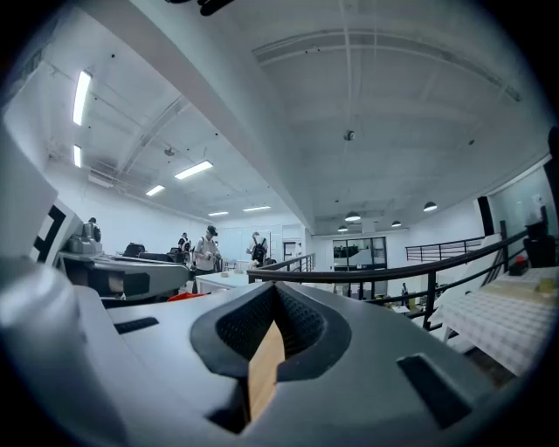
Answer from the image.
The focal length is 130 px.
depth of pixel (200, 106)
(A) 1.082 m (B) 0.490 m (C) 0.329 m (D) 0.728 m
(D) 0.728 m
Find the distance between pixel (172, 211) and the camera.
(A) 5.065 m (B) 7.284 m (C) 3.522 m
(A) 5.065 m
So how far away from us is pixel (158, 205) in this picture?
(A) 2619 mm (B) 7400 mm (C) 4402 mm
(C) 4402 mm
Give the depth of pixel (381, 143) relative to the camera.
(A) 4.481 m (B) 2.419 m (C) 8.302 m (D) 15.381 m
(B) 2.419 m
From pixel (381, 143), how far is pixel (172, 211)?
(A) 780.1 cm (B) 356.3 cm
(A) 780.1 cm
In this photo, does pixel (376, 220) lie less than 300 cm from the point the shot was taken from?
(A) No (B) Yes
(A) No
